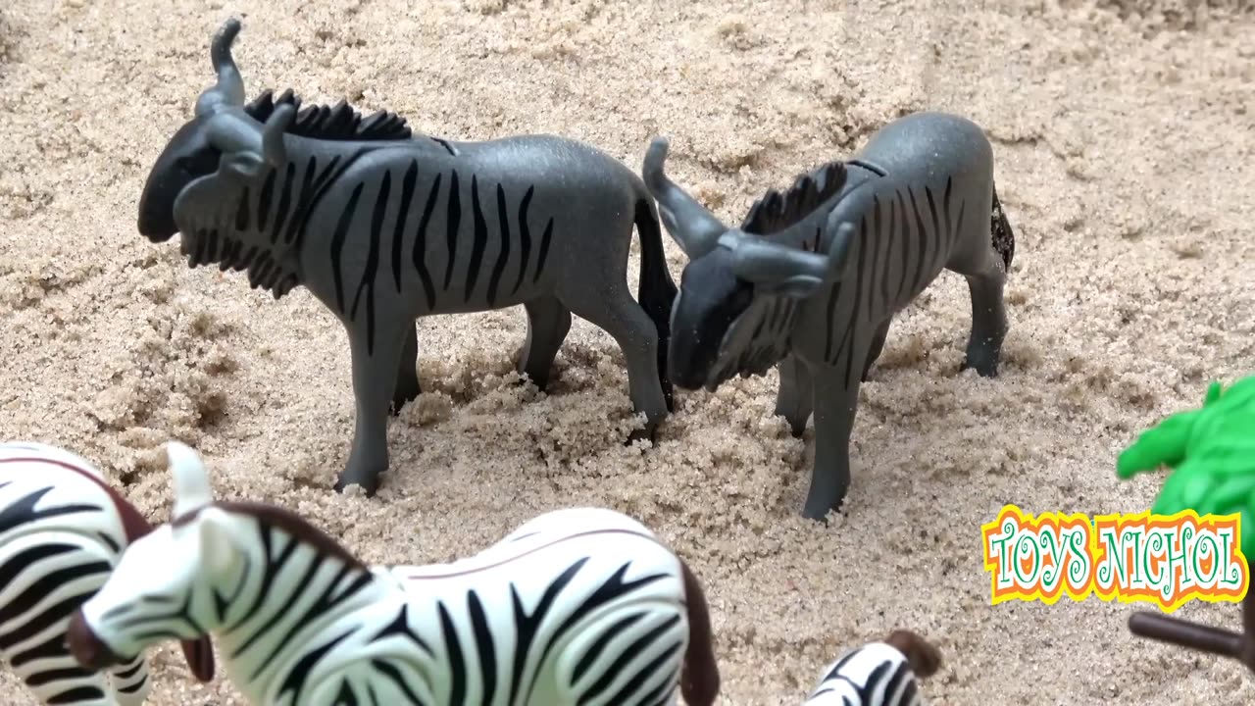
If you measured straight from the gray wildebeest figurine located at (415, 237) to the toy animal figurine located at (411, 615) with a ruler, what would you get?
0.096 meters
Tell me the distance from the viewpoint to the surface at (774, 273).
0.288 meters
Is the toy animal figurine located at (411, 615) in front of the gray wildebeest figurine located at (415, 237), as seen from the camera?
yes
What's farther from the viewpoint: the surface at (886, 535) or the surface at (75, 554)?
the surface at (886, 535)
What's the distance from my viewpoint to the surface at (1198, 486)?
0.233 meters
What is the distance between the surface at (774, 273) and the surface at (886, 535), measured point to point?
0.071 meters
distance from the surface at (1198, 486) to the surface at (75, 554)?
0.159 meters
